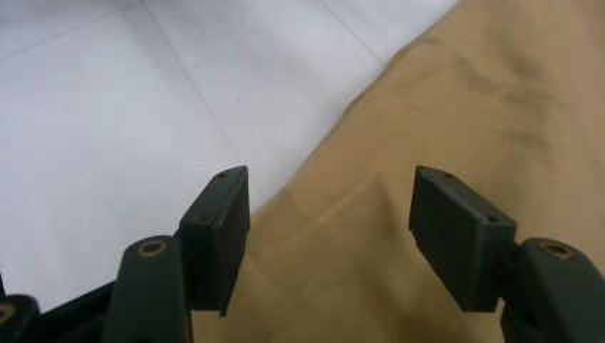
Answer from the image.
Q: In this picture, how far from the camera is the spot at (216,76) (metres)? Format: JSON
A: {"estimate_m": 0.169}
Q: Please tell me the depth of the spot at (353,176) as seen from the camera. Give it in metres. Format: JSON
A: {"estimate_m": 0.130}
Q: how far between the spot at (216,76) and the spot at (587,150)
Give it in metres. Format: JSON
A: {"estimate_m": 0.185}
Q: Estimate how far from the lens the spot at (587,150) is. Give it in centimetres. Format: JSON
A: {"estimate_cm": 14.2}
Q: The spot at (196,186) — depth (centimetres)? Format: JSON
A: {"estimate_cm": 14.5}
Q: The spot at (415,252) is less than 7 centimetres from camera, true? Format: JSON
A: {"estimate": false}
